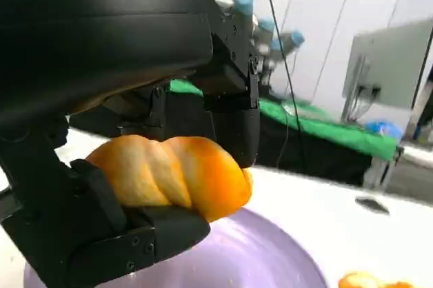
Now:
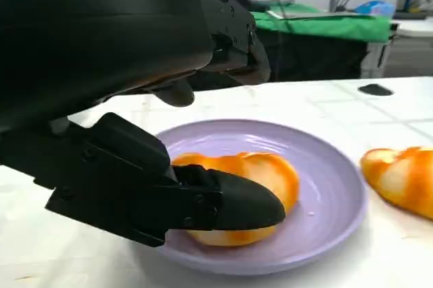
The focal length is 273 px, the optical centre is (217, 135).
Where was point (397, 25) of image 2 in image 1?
[403, 149]
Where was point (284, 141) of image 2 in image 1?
[259, 234]
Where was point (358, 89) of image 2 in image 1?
[356, 199]
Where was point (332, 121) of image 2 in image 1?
[319, 227]
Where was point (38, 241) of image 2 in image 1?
out of view
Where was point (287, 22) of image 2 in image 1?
[297, 119]
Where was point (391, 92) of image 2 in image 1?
[388, 212]
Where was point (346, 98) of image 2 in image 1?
[340, 205]
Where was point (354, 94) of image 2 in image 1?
[349, 204]
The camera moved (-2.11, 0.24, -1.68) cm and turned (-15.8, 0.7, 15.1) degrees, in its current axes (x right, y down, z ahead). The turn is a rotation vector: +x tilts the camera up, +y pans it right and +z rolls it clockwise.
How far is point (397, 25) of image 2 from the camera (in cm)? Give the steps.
Match in image 1: (403, 149)
Lens distortion: small
Corrected for the turn = (403, 149) rotated by (15.8, -0.7, -15.1) degrees = (394, 22)
Disparity in x = 394 - 397 = -3 px, too small to triangulate
Estimated depth ≈ 85.6 cm
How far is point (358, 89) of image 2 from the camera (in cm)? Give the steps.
Match in image 1: (356, 199)
Lens distortion: small
Corrected for the turn = (356, 199) rotated by (15.8, -0.7, -15.1) degrees = (353, 86)
Disparity in x = 353 - 358 = -5 px, too small to triangulate
Estimated depth ≈ 52.3 cm
